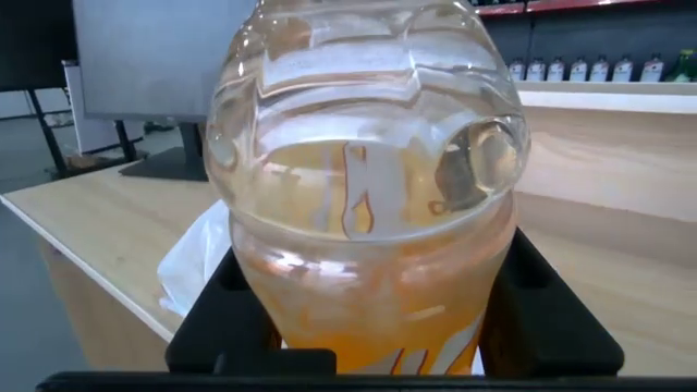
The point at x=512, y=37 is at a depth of 190.2cm.
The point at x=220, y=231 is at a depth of 40.1cm.
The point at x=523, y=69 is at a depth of 185.8cm.
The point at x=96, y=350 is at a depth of 85.6cm.
